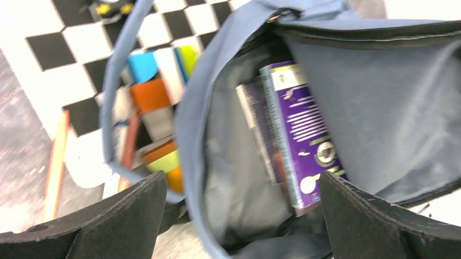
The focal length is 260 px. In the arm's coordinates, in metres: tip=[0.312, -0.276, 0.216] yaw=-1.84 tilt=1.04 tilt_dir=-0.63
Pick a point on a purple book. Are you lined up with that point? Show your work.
Purple book: pixel (299, 139)
Where the gripper would land if lowered vertically: (158, 168)
Offset right in the picture ≈ 0.166 m
Offset up in the picture ≈ 0.038 m
Picture right, in the arm's axes = (cos(yaw), sin(yaw)) = (cos(-1.84), sin(-1.84)) = (-0.266, -0.964)
Picture up, in the arm's axes = (-sin(yaw), cos(yaw)) = (0.964, -0.266)
Move = offset right × picture right + offset up × picture up = 0.166 × (-0.266, -0.964) + 0.038 × (0.964, -0.266) = (-0.008, -0.170) m
Target = tip + move = (0.312, -0.276) + (-0.008, -0.170) = (0.304, -0.446) m
Length of the move = √((-0.008)² + (-0.170)²) = 0.170 m
Lined up (within 0.02 m)? 0.170 ≥ 0.02, so no
